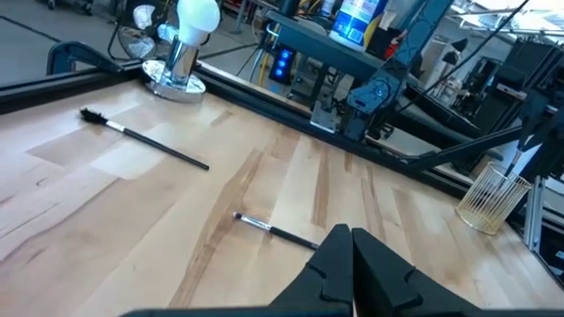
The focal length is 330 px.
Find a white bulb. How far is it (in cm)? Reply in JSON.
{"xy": [199, 16], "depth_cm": 46.1}
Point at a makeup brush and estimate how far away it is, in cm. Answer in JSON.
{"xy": [90, 116], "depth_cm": 35.5}
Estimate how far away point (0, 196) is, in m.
0.233
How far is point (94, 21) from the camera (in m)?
3.260
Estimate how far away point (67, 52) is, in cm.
42.7
